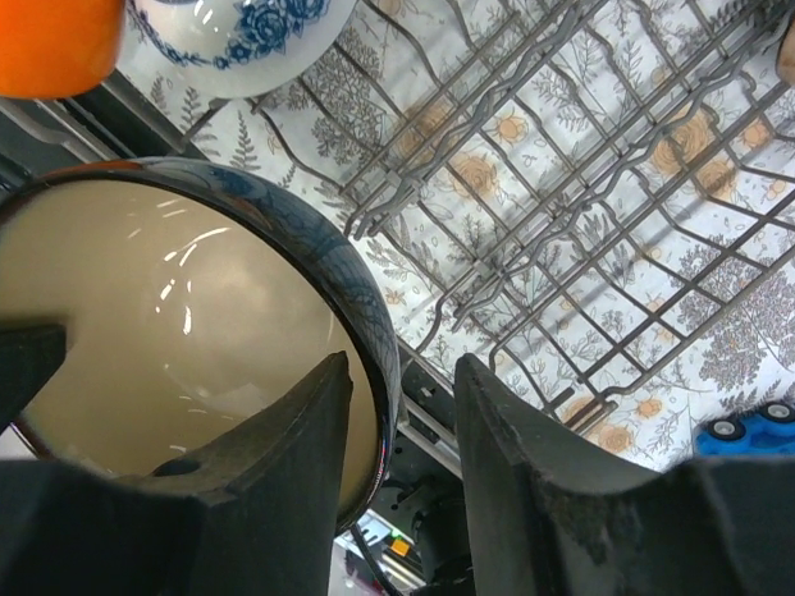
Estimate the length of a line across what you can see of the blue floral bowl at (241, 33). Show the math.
Actual size ~ 8.4 cm
Edge pixels: (146, 40), (333, 40)
Size in pixels = 333 - 146 = 187 px
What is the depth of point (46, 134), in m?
0.317
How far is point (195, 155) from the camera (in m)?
0.334
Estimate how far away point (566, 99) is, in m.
0.348
